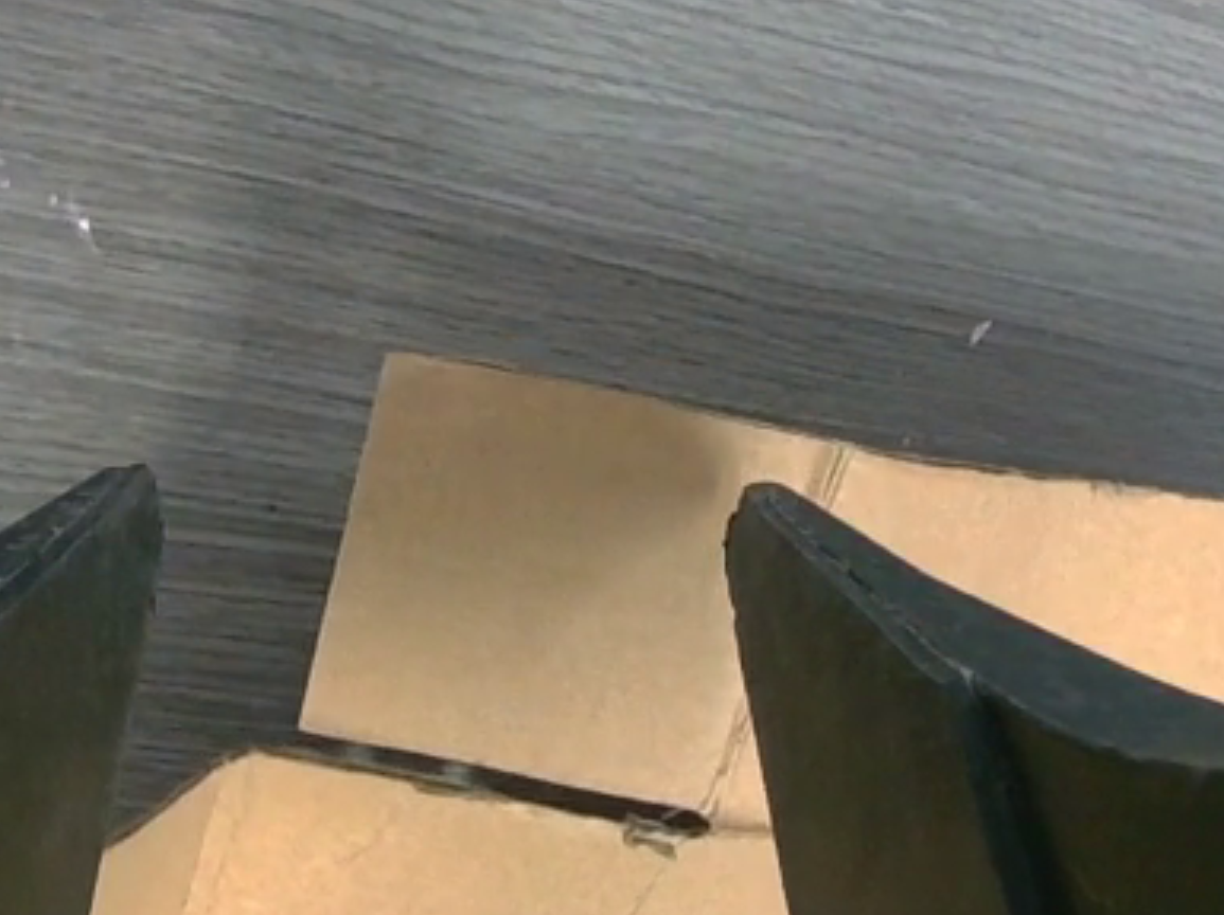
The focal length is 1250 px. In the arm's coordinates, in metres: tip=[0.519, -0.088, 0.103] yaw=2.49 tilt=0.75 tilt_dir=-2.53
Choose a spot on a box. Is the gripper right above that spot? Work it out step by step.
Box: at (548, 595)
Going straight down, the gripper lands at: (428, 484)
Gap right in the picture: about 0.015 m
Gap up in the picture: about -0.015 m
Picture right, in the arm's axes = (cos(yaw), sin(yaw)) = (cos(2.49), sin(2.49)) = (-0.795, 0.606)
Picture up, in the arm's axes = (-sin(yaw), cos(yaw)) = (-0.606, -0.795)
Move = gap right * picture right + gap up * picture up = 0.015 * (-0.795, 0.606) + (-0.015) * (-0.606, -0.795) = (-0.003, 0.021) m
Target = tip + move = (0.519, -0.088) + (-0.003, 0.021) = (0.516, -0.067) m
Distance to move = sqrt((-0.003)^2 + 0.021^2) = 0.021 m
Lined up (within 0.02 m)? 0.021 >= 0.02, so no
